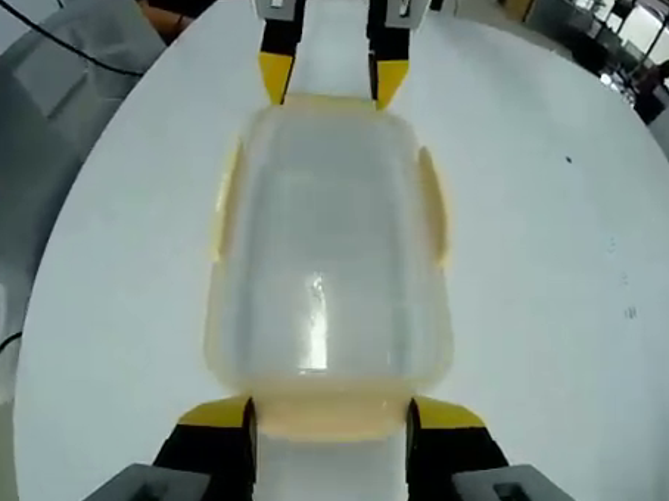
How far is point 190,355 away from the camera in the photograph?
0.179 metres

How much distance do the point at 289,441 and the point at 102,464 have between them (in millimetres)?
140

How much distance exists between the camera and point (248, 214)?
0.211 metres

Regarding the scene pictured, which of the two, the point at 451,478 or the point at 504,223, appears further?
the point at 504,223

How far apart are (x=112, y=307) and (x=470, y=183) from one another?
31.9cm

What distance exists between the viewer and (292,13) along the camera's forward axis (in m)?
0.135

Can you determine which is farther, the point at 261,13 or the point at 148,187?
the point at 148,187

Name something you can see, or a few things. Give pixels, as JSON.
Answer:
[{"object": "grey chair", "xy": [6, 170]}]

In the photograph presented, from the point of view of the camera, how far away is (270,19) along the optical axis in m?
0.137

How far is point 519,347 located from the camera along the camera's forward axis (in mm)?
198

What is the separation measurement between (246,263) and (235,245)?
0.052 feet

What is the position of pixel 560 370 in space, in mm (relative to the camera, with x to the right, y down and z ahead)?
(184, 94, 190)

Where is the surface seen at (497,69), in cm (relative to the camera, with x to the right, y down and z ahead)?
(27.6, -30.7, 41.1)

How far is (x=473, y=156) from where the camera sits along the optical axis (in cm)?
28.6

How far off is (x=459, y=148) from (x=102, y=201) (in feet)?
1.153

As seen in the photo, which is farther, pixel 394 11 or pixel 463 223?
pixel 463 223

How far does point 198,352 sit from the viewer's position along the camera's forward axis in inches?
7.10

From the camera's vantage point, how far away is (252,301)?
0.187m
